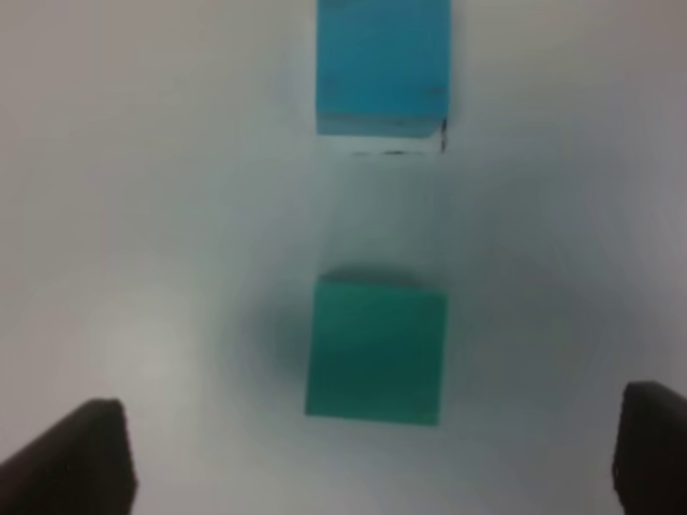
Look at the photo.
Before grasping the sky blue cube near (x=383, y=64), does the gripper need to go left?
No

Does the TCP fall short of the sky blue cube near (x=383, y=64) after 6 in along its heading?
No

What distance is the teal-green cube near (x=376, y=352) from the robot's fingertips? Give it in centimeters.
7.5 cm

